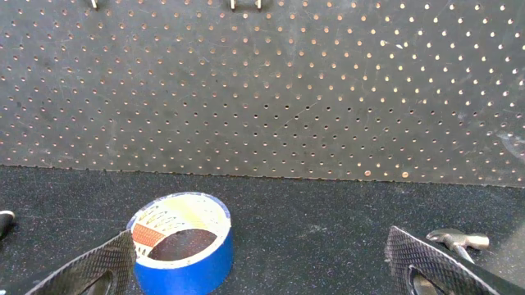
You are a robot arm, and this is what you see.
Pretend the robot grabs the pegboard near (x=338, y=89) and brings it to the tape roll near (x=190, y=213). Does the gripper carry it left or right in the frame?
Left
If the tape roll near (x=190, y=213) stays put, which way does the hammer near (x=456, y=240) go to reach it, right or left?
Left
Would the gripper's fingertips be past the hammer near (x=456, y=240) after a 200 mm push forward?
Yes
Which direction on screen, down or up, brings the pegboard near (x=338, y=89) to the hammer near (x=456, y=240)?
Down
